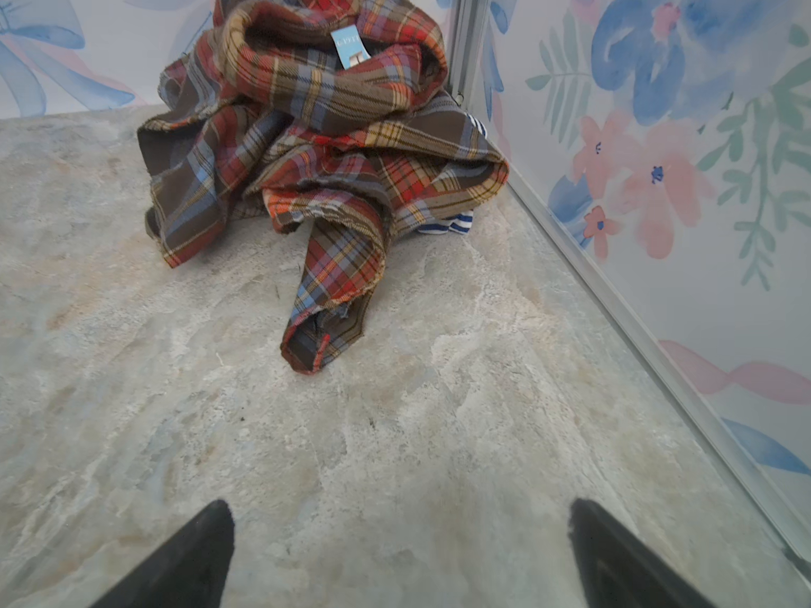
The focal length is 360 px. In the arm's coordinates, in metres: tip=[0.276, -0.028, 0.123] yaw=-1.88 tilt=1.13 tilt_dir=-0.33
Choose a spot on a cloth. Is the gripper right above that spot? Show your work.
Cloth: at (290, 137)
Spot straight below the gripper: (395, 563)
Offset right in the picture ≈ -0.077 m
Offset up in the picture ≈ 0.226 m
Picture right, in the arm's axes = (cos(yaw), sin(yaw)) = (cos(-1.88), sin(-1.88)) = (-0.304, -0.953)
Picture up, in the arm's axes = (-sin(yaw), cos(yaw)) = (0.953, -0.304)
Move = offset right × picture right + offset up × picture up = -0.077 × (-0.304, -0.953) + 0.226 × (0.953, -0.304) = (0.239, 0.005) m
Goal = tip + move = (0.276, -0.028) + (0.239, 0.005) = (0.515, -0.023) m
Length of the move = √(0.239² + 0.005²) = 0.239 m
Lined up (within 0.02 m)? 0.239 ≥ 0.02, so no
